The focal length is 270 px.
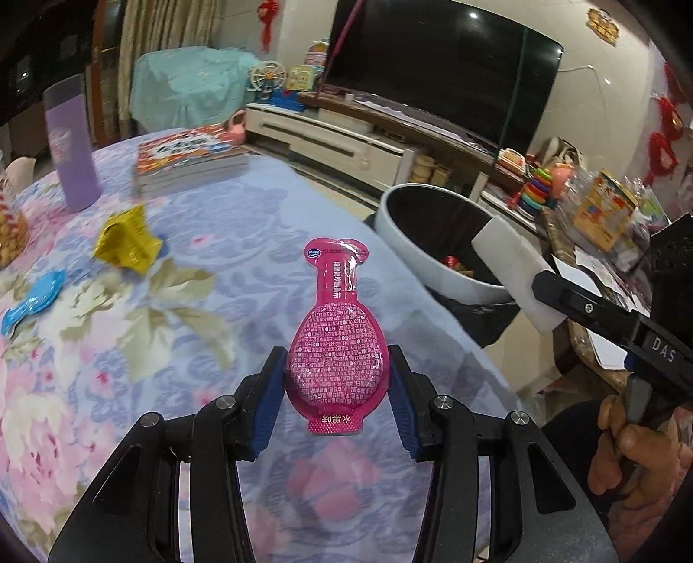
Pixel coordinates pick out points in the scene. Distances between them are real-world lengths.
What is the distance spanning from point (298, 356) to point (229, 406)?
1.48 inches

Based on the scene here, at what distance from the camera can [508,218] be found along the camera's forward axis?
0.933 m

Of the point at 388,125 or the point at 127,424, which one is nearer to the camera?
the point at 127,424

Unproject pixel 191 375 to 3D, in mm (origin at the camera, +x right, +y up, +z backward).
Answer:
(-91, -58, -147)

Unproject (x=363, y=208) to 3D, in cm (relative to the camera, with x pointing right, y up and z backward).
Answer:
(14.4, 37.4, -125.7)

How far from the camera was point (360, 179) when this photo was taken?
51.55 inches

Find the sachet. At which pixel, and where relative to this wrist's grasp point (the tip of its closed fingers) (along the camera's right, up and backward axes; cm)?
(335, 341), offset (0.1, 1.2, 2.4)

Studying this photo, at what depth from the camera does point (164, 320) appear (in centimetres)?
16.6

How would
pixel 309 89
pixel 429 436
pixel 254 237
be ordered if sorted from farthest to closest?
pixel 309 89, pixel 254 237, pixel 429 436

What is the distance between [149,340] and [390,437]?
17.5 cm

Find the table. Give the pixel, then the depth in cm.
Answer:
(243, 242), 23.4 cm

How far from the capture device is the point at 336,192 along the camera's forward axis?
51.94 inches

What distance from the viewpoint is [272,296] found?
0.656ft

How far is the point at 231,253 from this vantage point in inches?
8.71

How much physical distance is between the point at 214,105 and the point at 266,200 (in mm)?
1610

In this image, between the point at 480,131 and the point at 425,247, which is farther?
the point at 480,131

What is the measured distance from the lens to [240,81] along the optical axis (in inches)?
51.72

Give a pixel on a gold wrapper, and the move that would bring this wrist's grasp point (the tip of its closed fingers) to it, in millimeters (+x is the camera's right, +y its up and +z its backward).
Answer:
[126, 238], offset (-172, 73, -40)

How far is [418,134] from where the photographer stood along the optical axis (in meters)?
1.034

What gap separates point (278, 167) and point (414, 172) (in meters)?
0.998
